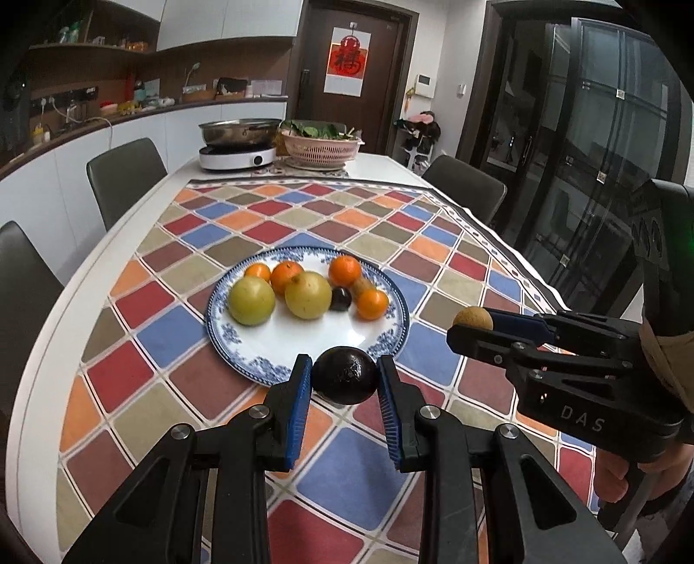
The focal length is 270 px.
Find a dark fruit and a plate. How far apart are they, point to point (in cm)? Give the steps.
Dark fruit: pixel (345, 375), depth ≈ 10.3 cm
Plate: pixel (242, 351), depth ≈ 22.6 cm
Gap across the image ≈ 9.4 cm
Depth gap = 22.6 − 10.3 = 12.3 cm
Straight-line distance = √(gap across the image² + depth gap²) = √(9.4² + 12.3²) = 15.5 cm
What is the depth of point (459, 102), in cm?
149.5
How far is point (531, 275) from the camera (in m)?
0.450
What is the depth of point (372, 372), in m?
0.108
